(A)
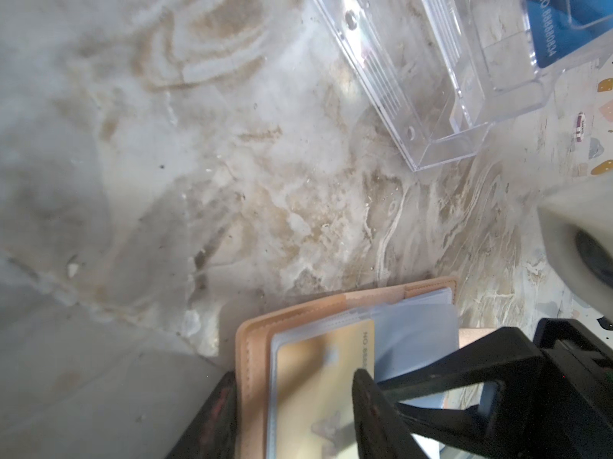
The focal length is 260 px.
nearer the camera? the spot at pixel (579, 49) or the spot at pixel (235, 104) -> That's the spot at pixel (235, 104).
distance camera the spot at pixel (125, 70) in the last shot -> I'd estimate 72 mm.
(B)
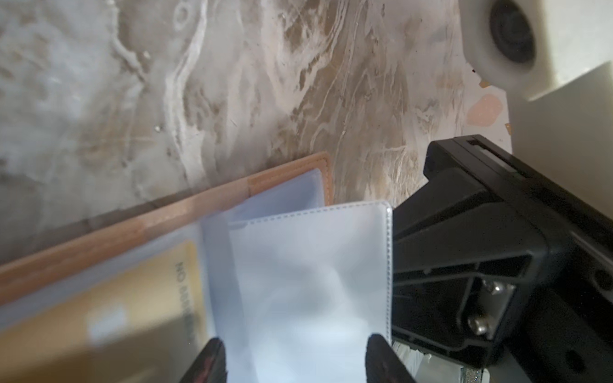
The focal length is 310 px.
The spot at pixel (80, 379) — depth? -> Approximately 73 mm.
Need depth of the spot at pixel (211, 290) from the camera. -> Close to 105 mm.
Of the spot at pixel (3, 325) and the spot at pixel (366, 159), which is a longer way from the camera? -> That would be the spot at pixel (366, 159).
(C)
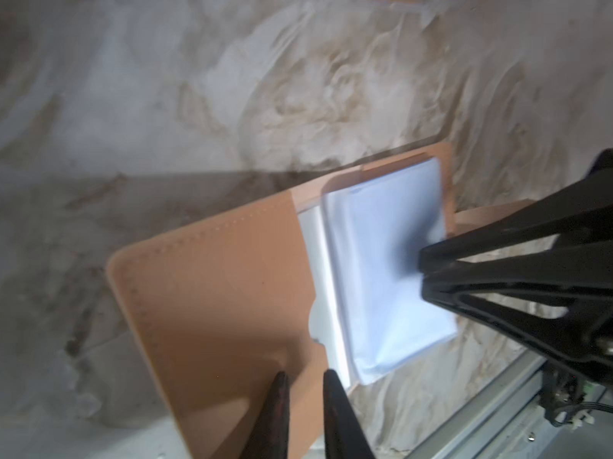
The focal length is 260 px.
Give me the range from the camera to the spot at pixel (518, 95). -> 174 mm, roughly.
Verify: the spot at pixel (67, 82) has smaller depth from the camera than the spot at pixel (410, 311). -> Yes.
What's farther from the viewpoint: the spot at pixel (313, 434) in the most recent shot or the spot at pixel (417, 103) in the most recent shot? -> My answer is the spot at pixel (417, 103) in the most recent shot.
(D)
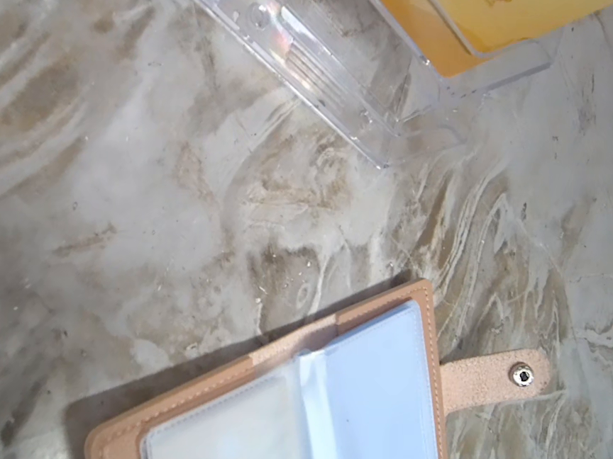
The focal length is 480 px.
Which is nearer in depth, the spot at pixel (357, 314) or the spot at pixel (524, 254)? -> The spot at pixel (357, 314) is the nearer one.
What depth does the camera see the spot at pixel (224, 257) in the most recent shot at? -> It's about 152 mm away.
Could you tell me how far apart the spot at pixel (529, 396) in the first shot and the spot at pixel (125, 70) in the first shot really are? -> approx 192 mm
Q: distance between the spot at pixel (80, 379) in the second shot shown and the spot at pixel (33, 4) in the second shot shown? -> They're about 81 mm apart.
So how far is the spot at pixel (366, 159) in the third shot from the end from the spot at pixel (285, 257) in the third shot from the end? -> ~132 mm
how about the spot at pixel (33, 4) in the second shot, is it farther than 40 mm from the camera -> Yes.
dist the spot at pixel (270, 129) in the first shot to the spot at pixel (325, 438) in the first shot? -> Straight line: 122 mm.
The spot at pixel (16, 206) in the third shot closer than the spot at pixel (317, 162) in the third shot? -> Yes.
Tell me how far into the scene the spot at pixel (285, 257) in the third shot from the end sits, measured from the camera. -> Somewhere near 104 mm.
